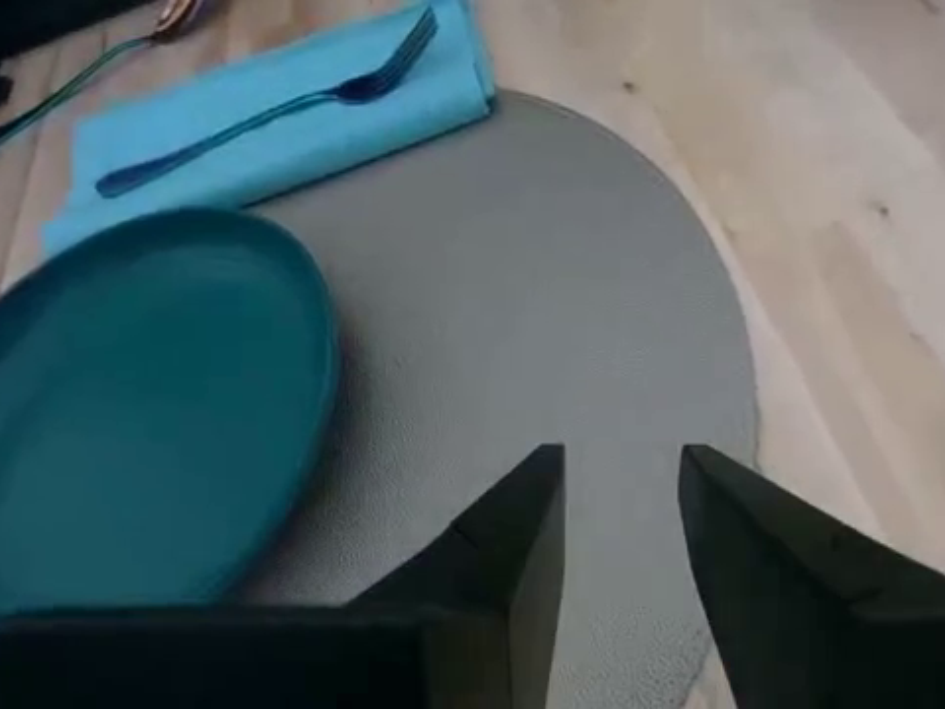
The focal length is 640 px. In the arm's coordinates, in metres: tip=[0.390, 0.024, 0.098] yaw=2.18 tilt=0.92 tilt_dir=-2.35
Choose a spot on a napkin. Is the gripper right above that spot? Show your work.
Napkin: pixel (317, 140)
Going straight down, the gripper lands at: (670, 587)
Offset right in the picture ~ -0.152 m
Offset up in the picture ~ 0.215 m
Picture right, in the arm's axes = (cos(yaw), sin(yaw)) = (cos(2.18), sin(2.18)) = (-0.572, 0.820)
Picture up, in the arm's axes = (-sin(yaw), cos(yaw)) = (-0.820, -0.572)
Move = offset right * picture right + offset up * picture up = -0.152 * (-0.572, 0.820) + 0.215 * (-0.820, -0.572) = (-0.089, -0.248) m
New position = tip + move = (0.390, 0.024) + (-0.089, -0.248) = (0.301, -0.224) m
Length of the move = sqrt((-0.089)**2 + (-0.248)**2) = 0.263 m
Lined up (within 0.02 m)? 0.263 >= 0.02, so no
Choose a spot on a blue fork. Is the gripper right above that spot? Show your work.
Blue fork: pixel (367, 87)
Going straight down, the gripper lands at: (670, 587)
Offset right in the picture ~ -0.132 m
Offset up in the picture ~ 0.252 m
Picture right, in the arm's axes = (cos(yaw), sin(yaw)) = (cos(2.18), sin(2.18)) = (-0.572, 0.820)
Picture up, in the arm's axes = (-sin(yaw), cos(yaw)) = (-0.820, -0.572)
Move = offset right * picture right + offset up * picture up = -0.132 * (-0.572, 0.820) + 0.252 * (-0.820, -0.572) = (-0.131, -0.252) m
New position = tip + move = (0.390, 0.024) + (-0.131, -0.252) = (0.259, -0.228) m
Length of the move = sqrt((-0.131)**2 + (-0.252)**2) = 0.284 m
Lined up (within 0.02 m)? 0.284 >= 0.02, so no
